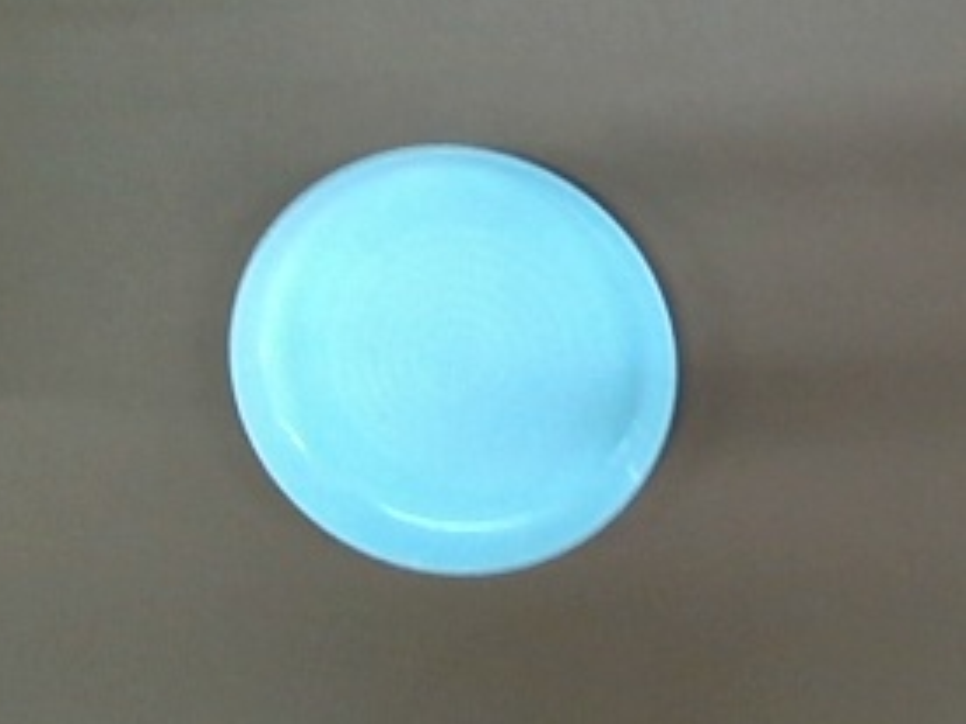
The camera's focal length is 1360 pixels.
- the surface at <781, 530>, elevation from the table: 0 centimetres
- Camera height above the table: 55 centimetres
